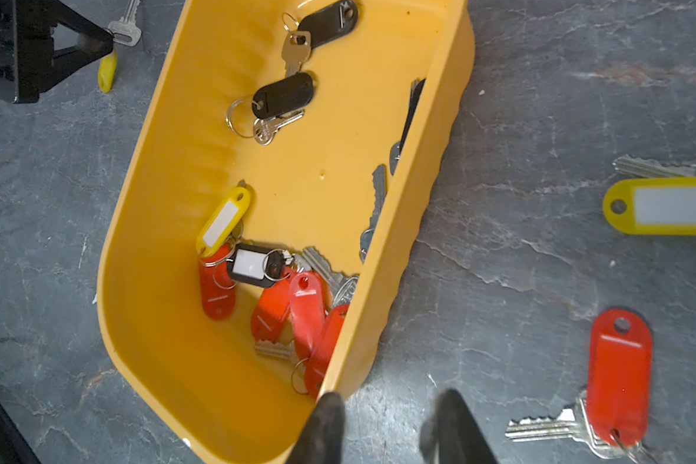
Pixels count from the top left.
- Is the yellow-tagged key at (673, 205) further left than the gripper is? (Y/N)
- N
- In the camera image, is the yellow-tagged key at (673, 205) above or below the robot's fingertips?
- above
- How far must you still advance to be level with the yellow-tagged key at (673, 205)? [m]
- 0.078 metres
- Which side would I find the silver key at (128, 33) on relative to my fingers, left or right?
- left
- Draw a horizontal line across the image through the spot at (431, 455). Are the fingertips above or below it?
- above
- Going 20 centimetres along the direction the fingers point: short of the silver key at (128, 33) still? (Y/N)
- Y
